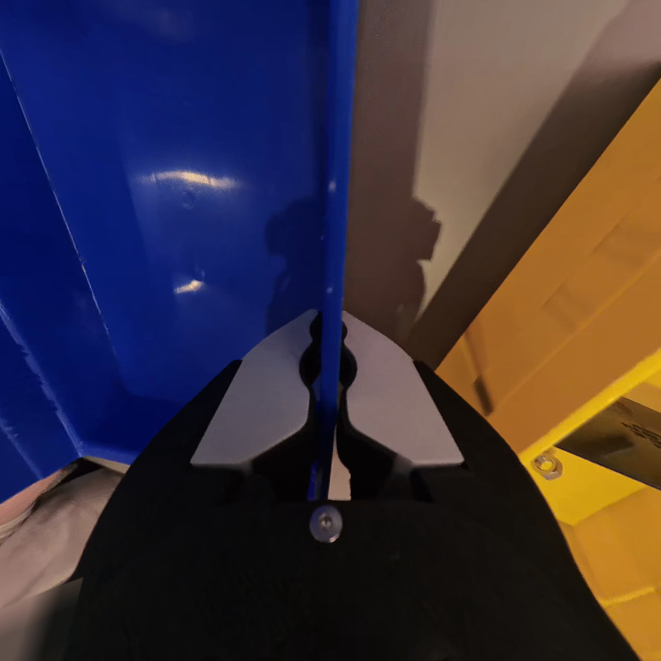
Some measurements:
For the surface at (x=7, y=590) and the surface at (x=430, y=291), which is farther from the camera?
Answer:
the surface at (x=7, y=590)
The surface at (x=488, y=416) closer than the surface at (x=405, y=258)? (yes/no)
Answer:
yes
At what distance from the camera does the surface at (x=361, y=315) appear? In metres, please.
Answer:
0.185 m
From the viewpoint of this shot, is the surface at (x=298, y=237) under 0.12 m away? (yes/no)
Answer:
no
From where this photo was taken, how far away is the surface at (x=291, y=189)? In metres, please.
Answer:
0.150 m
